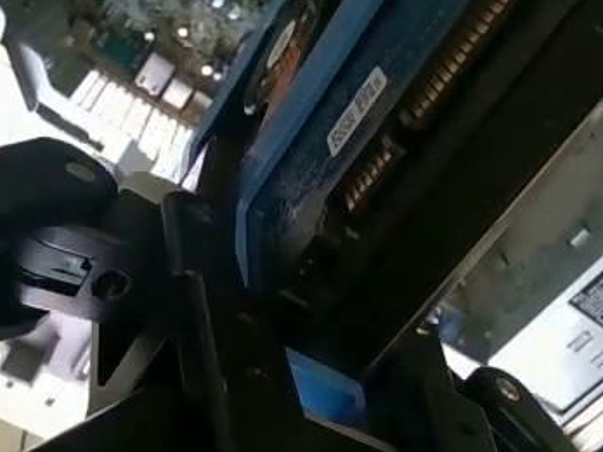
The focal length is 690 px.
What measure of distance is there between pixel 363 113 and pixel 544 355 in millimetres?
332

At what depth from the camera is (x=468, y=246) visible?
10.6 centimetres

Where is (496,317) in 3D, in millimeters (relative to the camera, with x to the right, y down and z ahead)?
(117, 56, 421)

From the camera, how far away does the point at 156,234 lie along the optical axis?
4.50 inches

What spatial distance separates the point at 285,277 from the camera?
11.3 cm

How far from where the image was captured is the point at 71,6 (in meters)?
0.439

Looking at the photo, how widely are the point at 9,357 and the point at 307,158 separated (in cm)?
55.9

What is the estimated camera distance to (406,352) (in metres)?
0.119

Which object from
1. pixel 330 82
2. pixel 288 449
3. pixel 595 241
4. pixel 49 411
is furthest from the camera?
pixel 49 411

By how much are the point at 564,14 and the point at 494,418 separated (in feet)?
0.212

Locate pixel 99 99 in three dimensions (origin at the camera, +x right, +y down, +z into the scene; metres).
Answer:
(-0.118, -0.074, 0.396)

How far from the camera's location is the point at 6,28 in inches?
12.08

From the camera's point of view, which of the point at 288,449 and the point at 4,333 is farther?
the point at 4,333

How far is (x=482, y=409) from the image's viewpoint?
0.108 meters

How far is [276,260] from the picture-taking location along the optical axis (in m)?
0.118

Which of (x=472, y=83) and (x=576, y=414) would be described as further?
(x=576, y=414)

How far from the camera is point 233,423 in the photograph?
0.076 metres

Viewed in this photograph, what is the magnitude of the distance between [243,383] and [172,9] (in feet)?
1.320

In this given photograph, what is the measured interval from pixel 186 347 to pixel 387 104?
0.047 m

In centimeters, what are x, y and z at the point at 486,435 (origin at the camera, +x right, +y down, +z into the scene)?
(2.7, 3.1, 10.1)

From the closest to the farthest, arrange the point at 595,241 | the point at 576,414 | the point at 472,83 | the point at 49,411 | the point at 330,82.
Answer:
the point at 472,83 < the point at 330,82 < the point at 595,241 < the point at 576,414 < the point at 49,411

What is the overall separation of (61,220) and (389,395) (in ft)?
0.192
